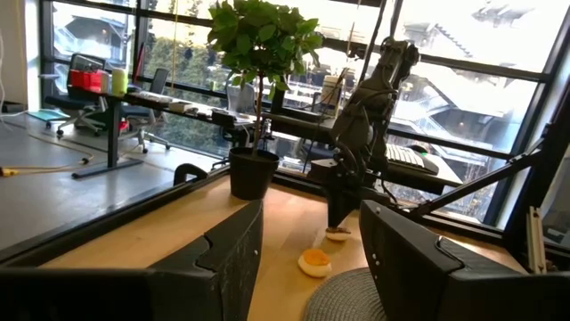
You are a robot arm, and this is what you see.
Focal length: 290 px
<question>Estimate depth: the donut @ 337,234. (in m) Roughly is fine. Digits only.</question>
<answer>0.6</answer>
<question>From the camera's viewpoint, is point 240,251 closer in than point 22,73?</question>
<answer>yes</answer>
<question>Give the depth of point 107,169 relative to the camera. (in m) Roughly is fine. Digits only.</question>
<answer>3.1</answer>
<question>Hey, which is nearer the camera, point 82,38 or point 524,113?</question>
<answer>point 524,113</answer>
<question>Find the distance between point 92,28 and the camera. (in m) Roughly is fine. Digits only.</question>
<answer>4.2</answer>
<question>I want to know how far point 40,158 is from the camera. (in m) Roughly is fine. Digits only.</question>
<answer>3.1</answer>
<question>Could you tell me how far apart point 524,113 and the donut @ 337,234 really are? (in m) Roughly is fine. Digits only.</question>
<answer>3.4</answer>
